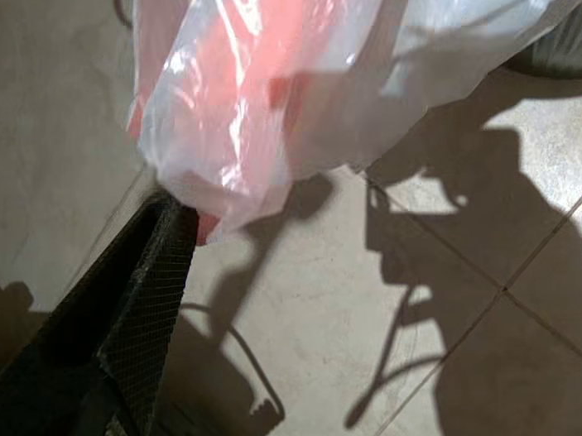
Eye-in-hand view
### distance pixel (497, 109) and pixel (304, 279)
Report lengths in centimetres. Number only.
19.7

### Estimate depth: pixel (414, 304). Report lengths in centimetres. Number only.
40.0

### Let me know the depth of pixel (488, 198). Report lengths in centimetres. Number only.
37.4

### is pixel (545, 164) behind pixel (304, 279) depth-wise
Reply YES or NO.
NO

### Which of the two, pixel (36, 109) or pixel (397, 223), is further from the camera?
pixel (36, 109)

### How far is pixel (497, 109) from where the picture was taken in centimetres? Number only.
36.8

